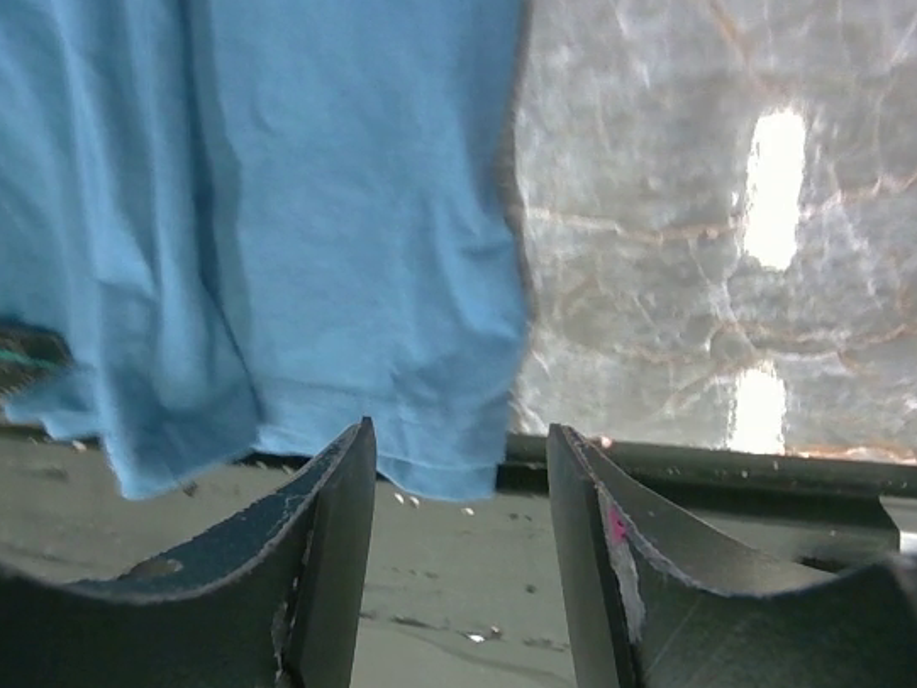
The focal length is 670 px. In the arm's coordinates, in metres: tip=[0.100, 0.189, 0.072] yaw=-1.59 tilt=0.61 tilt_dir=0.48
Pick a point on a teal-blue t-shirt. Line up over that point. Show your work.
Teal-blue t-shirt: pixel (214, 149)
Going straight down, the gripper lands at: (518, 360)
Error right in the picture ≈ -0.095 m
Error up in the picture ≈ 0.059 m
Picture right, in the arm's axes = (cos(yaw), sin(yaw)) = (cos(-1.59), sin(-1.59)) = (-0.019, -1.000)
Picture up, in the arm's axes = (-sin(yaw), cos(yaw)) = (1.000, -0.019)
Move = error right × picture right + error up × picture up = -0.095 × (-0.019, -1.000) + 0.059 × (1.000, -0.019) = (0.061, 0.094) m
Goal = tip + move = (0.100, 0.189) + (0.061, 0.094) = (0.161, 0.283) m
Length of the move = √(0.061² + 0.094²) = 0.112 m
Lined up before the move (within 0.02 m)? 0.112 ≥ 0.02, so no
